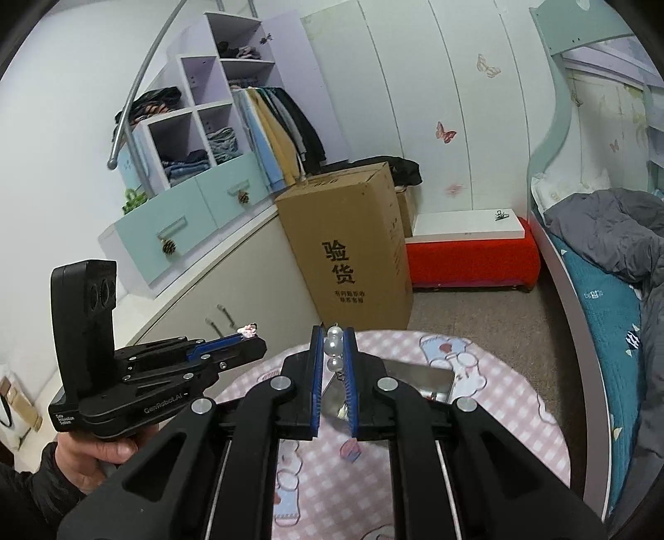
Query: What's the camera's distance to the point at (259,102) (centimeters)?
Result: about 101.9 cm
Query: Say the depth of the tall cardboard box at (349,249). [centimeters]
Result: about 104.6 cm
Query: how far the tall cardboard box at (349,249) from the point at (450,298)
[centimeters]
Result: about 75.1 cm
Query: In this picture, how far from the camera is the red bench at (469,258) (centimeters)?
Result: about 120.2 cm
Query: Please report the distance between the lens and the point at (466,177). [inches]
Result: about 50.6 in
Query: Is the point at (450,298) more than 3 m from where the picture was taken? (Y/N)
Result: N
